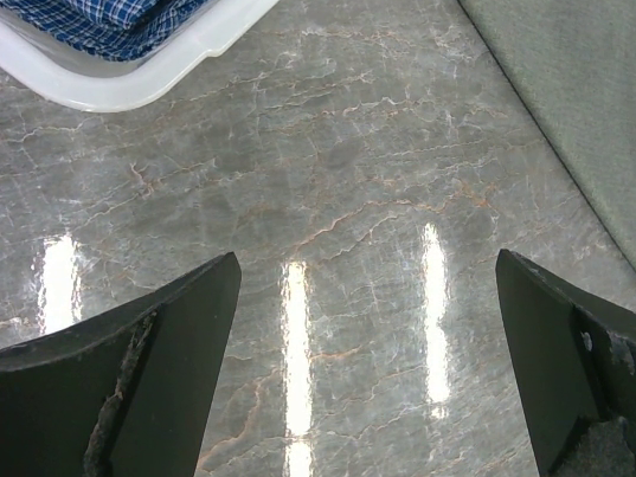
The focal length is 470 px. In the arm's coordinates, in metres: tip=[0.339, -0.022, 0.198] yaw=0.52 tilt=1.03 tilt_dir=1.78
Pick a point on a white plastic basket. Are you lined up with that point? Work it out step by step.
White plastic basket: pixel (74, 78)
Spot straight below the gripper: (243, 251)
Gap right in the picture ≈ -0.091 m
Gap up in the picture ≈ 0.072 m
Picture right, in the arm's axes = (cos(yaw), sin(yaw)) = (cos(0.52), sin(0.52)) = (0.868, 0.497)
Picture up, in the arm's axes = (-sin(yaw), cos(yaw)) = (-0.497, 0.868)
Move = gap right * picture right + gap up * picture up = -0.091 * (0.868, 0.497) + 0.072 * (-0.497, 0.868) = (-0.115, 0.017) m
New position = tip + move = (0.339, -0.022) + (-0.115, 0.017) = (0.224, -0.005) m
Distance to move = sqrt((-0.115)^2 + 0.017^2) = 0.116 m
Lined up (within 0.02 m)? 0.116 >= 0.02, so no
